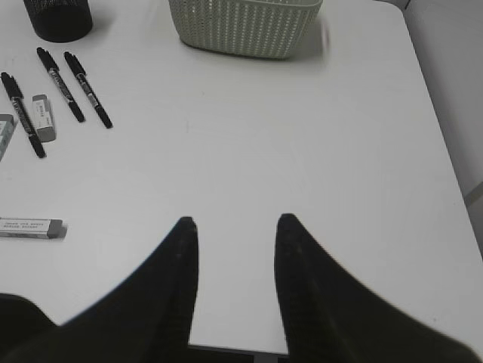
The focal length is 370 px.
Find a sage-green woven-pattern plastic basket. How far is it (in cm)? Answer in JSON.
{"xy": [253, 28], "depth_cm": 46.0}
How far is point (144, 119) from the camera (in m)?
0.422
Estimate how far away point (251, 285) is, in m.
0.325
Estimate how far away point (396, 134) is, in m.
0.448
